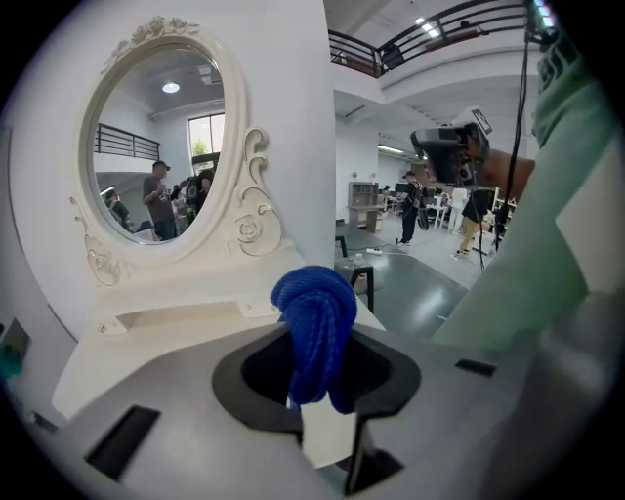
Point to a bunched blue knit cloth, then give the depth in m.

(314, 328), 0.084 meters

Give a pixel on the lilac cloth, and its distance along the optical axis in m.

This photo doesn't show any lilac cloth.

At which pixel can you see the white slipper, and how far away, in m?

This photo doesn't show any white slipper.

